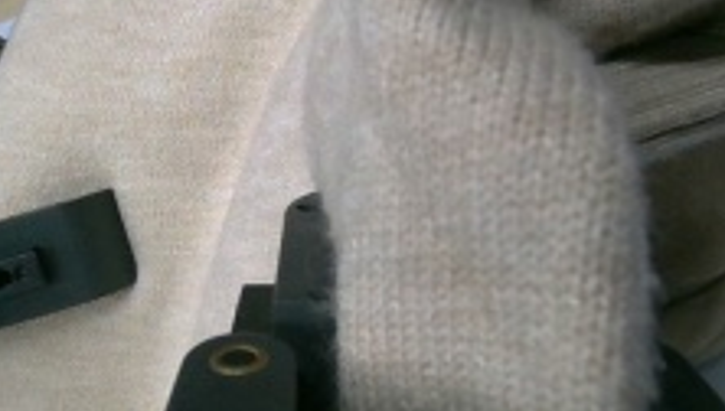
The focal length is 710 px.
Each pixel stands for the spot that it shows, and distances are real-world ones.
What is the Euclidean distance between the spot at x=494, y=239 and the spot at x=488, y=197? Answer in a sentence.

The distance is about 0.004 meters.

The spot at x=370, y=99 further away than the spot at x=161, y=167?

No.

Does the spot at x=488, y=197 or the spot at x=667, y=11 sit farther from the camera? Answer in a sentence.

It would be the spot at x=667, y=11.

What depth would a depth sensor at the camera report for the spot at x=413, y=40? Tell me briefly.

Maybe 0.066 meters.

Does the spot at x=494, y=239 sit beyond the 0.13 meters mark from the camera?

No.

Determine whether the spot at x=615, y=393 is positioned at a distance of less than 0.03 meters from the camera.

No.

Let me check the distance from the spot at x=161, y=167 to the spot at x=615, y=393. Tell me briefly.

Estimated: 0.124 meters.

